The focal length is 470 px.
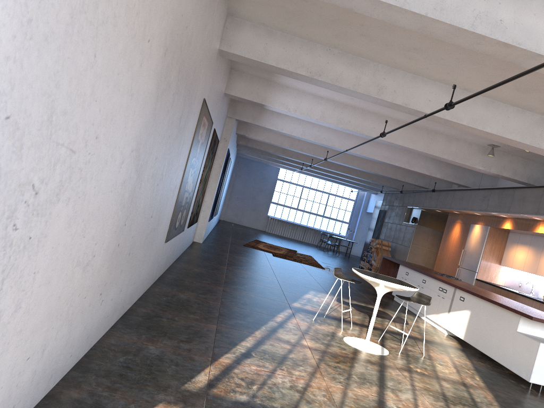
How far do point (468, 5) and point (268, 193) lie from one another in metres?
21.8

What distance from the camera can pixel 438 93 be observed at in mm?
7185

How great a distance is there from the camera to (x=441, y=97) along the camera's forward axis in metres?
7.19

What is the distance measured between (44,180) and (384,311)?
27.6 ft

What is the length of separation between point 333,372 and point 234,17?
5042 millimetres

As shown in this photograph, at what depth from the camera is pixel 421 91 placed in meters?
7.16

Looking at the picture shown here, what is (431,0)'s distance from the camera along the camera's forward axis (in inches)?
164

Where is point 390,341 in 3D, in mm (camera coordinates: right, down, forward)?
(1461, 1888, 6991)

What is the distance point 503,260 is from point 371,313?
5189 millimetres

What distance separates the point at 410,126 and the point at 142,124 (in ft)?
25.3

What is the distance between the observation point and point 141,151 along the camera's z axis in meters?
3.69

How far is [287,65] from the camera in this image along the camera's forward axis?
6907mm

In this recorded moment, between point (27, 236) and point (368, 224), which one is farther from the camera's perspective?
point (368, 224)

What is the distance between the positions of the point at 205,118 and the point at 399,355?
4.58m

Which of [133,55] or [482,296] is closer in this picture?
[133,55]

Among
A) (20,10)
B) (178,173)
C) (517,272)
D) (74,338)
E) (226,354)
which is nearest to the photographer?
(20,10)

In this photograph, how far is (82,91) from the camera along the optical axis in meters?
2.17

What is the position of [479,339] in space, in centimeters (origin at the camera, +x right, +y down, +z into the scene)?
(306, 204, 766)

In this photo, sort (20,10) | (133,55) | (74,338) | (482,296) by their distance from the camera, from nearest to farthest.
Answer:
(20,10)
(133,55)
(74,338)
(482,296)

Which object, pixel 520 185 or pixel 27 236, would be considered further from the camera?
pixel 520 185

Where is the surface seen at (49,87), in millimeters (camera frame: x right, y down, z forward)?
(-945, -493, 1829)

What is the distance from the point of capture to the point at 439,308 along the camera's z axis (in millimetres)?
9260

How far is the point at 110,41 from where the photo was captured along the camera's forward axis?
235 centimetres
